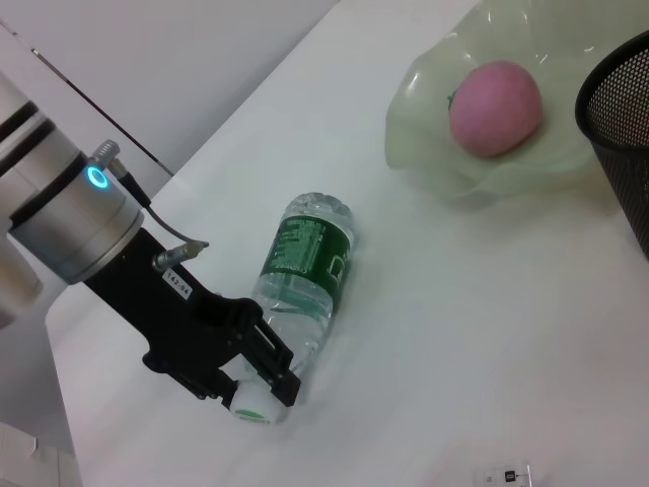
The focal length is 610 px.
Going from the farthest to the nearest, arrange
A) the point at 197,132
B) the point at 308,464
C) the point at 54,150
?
the point at 197,132 → the point at 308,464 → the point at 54,150

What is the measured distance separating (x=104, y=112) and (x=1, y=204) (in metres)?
0.554

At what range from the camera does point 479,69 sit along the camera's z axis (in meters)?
0.442

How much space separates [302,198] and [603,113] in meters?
0.238

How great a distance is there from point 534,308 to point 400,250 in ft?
0.417

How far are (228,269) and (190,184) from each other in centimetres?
22.4

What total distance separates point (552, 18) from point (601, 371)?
0.938 feet

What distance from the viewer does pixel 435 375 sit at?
37.4cm

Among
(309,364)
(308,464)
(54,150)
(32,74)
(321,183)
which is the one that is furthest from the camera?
(32,74)

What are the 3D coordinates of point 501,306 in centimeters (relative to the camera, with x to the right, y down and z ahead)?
(10.4, 3.8, 37.7)

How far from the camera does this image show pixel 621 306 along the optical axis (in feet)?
1.084

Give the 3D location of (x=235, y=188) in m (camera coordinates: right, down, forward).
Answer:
(-0.108, -0.065, 0.698)

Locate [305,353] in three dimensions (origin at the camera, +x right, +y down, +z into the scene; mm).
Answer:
(-18, 76, 430)

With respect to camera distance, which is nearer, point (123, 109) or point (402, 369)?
point (402, 369)

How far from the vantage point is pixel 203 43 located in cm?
82.6

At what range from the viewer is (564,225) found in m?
0.386

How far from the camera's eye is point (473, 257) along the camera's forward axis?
1.363 feet

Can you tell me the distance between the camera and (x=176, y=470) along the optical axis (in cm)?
46.3

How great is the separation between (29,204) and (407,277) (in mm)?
248

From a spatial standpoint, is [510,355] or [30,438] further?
[30,438]

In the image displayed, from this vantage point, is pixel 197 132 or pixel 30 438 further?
pixel 30 438

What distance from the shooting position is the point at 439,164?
0.447m

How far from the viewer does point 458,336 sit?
382 millimetres
